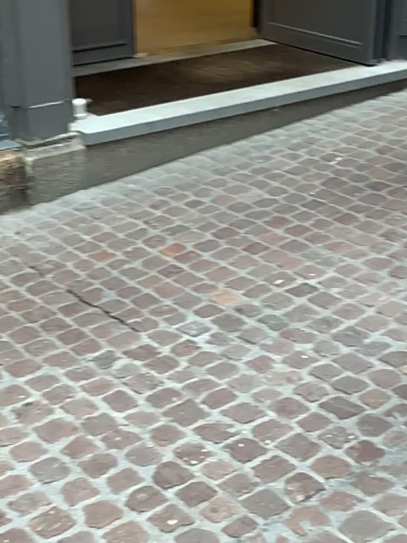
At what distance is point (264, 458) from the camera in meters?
2.70

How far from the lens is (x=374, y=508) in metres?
2.47

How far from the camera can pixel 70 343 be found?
3313mm

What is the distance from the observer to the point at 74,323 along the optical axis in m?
3.43

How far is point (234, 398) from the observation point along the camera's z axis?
2.97 metres

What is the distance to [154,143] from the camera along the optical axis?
4.71 m

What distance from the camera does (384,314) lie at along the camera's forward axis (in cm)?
337

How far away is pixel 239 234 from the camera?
4025 mm
